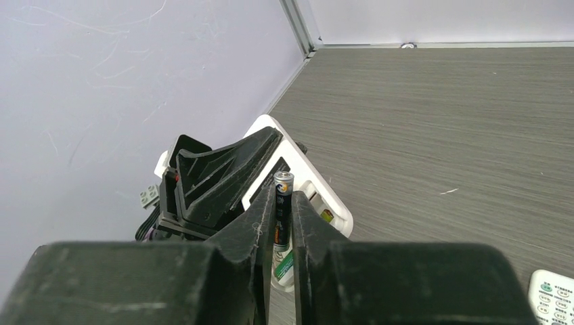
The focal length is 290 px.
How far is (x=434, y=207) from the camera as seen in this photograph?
41.6 cm

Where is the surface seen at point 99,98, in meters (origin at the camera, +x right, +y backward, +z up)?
(-0.327, -0.500, 0.112)

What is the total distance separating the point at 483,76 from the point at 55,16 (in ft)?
2.31

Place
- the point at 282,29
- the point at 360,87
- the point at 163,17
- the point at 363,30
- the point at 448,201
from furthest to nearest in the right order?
the point at 282,29
the point at 363,30
the point at 360,87
the point at 163,17
the point at 448,201

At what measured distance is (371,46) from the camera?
73.8 centimetres

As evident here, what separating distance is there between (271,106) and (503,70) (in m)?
0.48

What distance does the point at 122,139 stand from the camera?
1.787ft

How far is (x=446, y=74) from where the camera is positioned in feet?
1.83

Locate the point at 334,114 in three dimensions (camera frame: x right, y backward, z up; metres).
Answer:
(0.096, -0.615, 0.102)

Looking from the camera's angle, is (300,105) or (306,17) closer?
(300,105)

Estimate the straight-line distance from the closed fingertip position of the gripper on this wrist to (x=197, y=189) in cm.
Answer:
8.6

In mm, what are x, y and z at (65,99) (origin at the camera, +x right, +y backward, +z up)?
(-359, -466, 103)

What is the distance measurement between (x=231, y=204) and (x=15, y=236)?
1.584 feet

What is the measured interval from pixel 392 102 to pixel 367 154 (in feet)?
0.42

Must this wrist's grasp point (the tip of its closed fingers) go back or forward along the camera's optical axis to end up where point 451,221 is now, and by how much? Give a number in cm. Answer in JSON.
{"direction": "forward", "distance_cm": 24.6}

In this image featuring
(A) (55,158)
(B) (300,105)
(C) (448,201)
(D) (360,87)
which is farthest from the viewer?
(B) (300,105)

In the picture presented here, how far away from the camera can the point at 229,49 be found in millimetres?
674

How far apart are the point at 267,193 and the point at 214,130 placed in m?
0.59

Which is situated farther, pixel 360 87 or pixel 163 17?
pixel 360 87

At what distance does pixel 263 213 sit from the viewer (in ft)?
0.35

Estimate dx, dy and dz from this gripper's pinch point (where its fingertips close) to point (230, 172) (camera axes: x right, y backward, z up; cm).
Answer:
(-3.6, -4.5, 1.0)

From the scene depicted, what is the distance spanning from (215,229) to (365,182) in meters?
0.34

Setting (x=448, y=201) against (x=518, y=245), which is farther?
(x=448, y=201)

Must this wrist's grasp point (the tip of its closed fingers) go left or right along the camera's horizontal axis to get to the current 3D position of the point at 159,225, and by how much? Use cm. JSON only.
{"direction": "left", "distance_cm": 8.2}

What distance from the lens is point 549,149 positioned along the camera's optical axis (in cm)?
39.9

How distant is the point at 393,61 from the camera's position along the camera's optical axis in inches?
25.30

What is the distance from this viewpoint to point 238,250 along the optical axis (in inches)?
2.88
